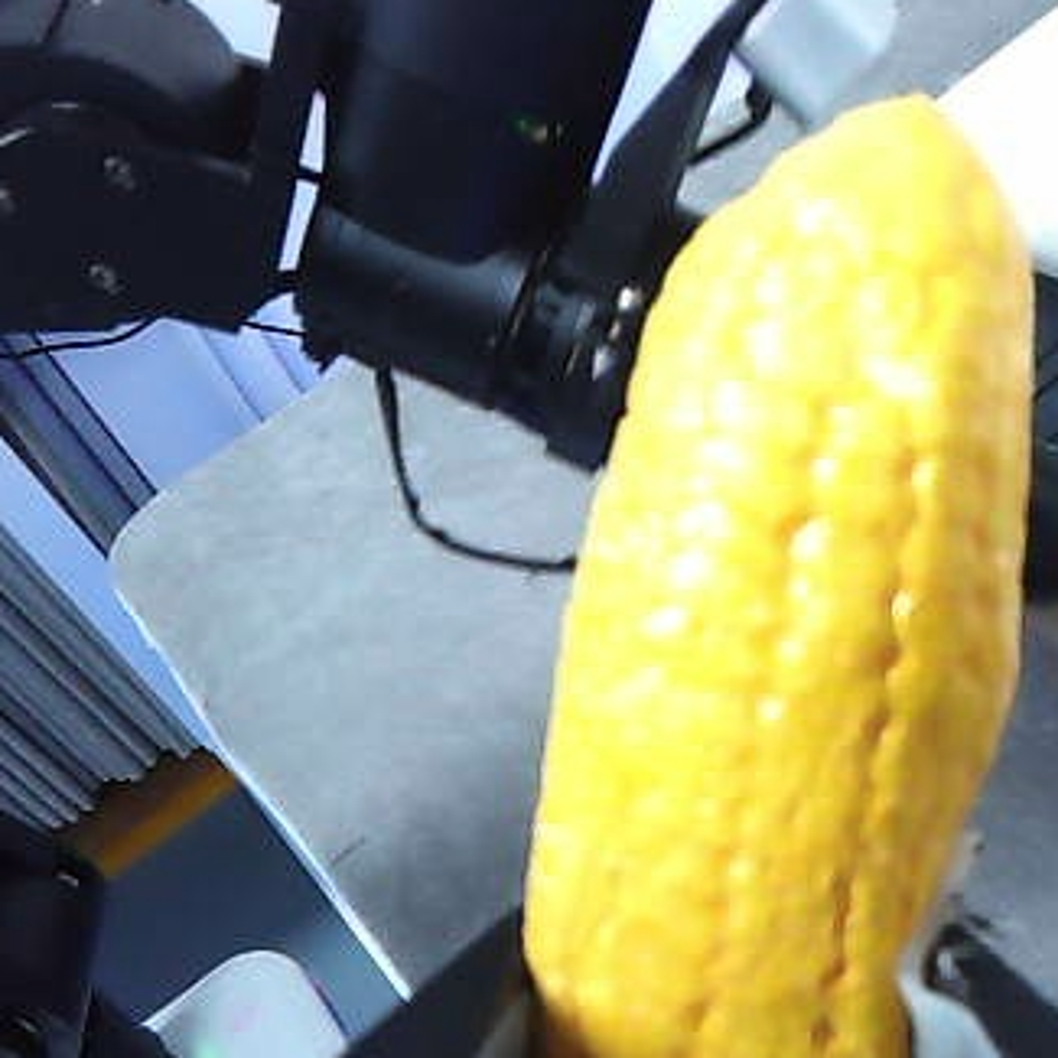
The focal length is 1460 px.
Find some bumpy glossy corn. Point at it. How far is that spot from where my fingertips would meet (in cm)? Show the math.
Where the fingertips would meet: at (727, 945), depth ≈ 13.4 cm
Bumpy glossy corn: at (786, 704), depth ≈ 10.6 cm
Ahead = object depth − fingertip depth = 10.6 − 13.4 = -2.8 cm
Right of the fingertips ≈ 0.4 cm
Down from the fingertips ≈ -2.3 cm
Straight-line distance = √(ahead² + right² + down²) = √((-2.8)² + 0.4² + (-2.3)²) = 3.6 cm
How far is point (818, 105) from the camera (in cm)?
31.4
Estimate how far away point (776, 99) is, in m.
0.32
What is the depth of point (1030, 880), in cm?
51.3
